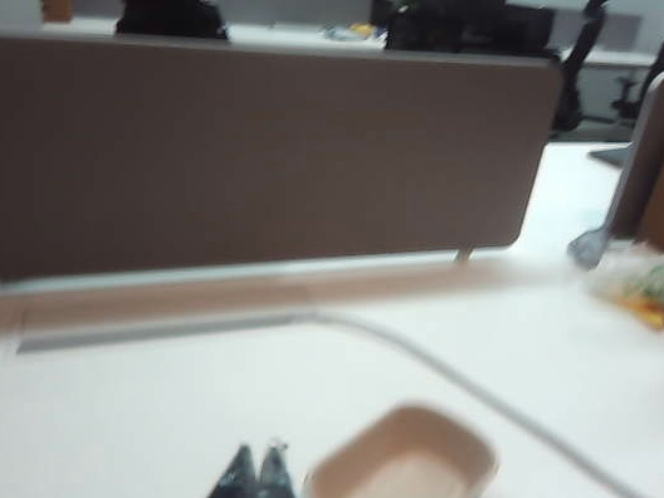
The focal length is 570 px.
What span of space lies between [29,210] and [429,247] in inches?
23.43

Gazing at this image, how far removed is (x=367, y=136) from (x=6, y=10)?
1678mm

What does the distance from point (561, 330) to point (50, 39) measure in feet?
2.494

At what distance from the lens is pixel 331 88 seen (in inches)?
29.72

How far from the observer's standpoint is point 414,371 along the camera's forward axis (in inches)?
27.92

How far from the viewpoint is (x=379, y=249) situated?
0.919m

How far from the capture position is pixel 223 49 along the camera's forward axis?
685mm

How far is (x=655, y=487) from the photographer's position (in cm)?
58.6

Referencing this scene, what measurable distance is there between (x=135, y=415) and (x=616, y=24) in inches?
196.49

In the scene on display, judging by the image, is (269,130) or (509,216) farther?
(509,216)

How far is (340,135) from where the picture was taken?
2.604 feet

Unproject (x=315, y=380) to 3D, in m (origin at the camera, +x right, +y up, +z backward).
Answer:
(-0.020, -0.154, -0.671)

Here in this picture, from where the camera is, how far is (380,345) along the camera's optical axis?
75.1 cm

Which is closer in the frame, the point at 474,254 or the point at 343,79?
the point at 343,79

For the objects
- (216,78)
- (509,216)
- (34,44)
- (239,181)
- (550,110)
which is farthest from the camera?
(509,216)

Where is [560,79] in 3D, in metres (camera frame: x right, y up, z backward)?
(0.346, 0.257, -0.877)

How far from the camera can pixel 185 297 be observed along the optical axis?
796 mm

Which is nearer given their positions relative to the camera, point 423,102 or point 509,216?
point 423,102

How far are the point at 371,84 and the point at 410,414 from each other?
1.430ft

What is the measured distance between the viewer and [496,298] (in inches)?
35.60

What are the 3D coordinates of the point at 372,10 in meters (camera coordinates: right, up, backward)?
(0.275, 1.608, -3.855)

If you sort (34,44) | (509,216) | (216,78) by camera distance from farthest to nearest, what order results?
(509,216)
(216,78)
(34,44)

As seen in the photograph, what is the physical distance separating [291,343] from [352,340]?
0.272 feet
